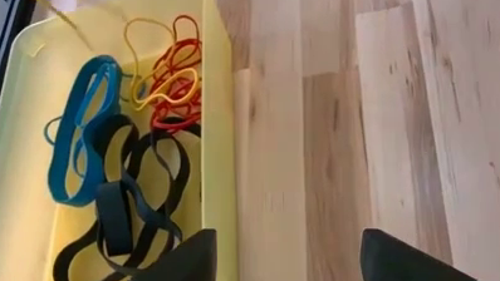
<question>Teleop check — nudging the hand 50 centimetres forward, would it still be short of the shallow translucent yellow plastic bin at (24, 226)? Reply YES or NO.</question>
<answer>NO</answer>
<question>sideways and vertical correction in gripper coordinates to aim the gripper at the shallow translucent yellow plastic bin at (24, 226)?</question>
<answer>203 millimetres to the left and 92 millimetres down.</answer>
